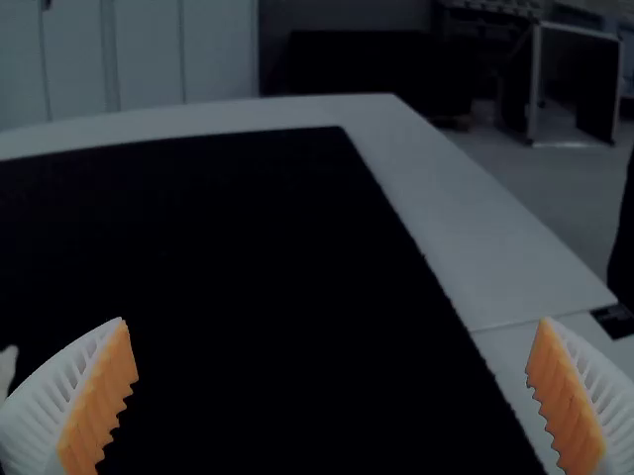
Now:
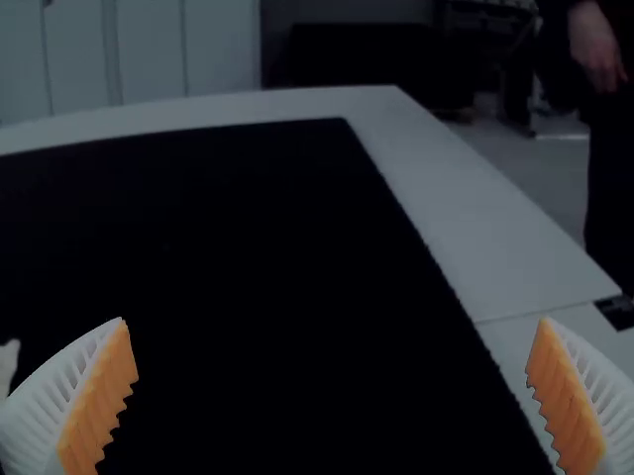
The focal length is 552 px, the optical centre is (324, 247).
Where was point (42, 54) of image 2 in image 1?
[40, 59]
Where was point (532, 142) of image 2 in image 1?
[529, 150]
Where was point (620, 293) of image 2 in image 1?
[616, 302]
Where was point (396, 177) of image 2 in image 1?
[393, 186]
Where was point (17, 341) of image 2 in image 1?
[15, 347]
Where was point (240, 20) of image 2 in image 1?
[238, 26]
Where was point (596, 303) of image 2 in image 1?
[592, 312]
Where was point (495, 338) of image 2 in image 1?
[491, 347]
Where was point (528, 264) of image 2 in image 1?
[524, 273]
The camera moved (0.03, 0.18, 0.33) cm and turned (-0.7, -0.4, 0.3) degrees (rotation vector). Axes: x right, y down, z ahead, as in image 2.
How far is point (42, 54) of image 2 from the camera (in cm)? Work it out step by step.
Match in image 1: (40, 59)
Lens distortion: too large to triangulate
Depth ≈ 300.7 cm
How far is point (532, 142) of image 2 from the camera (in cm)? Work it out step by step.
Match in image 1: (529, 150)
Lens distortion: too large to triangulate
Depth ≈ 301.8 cm
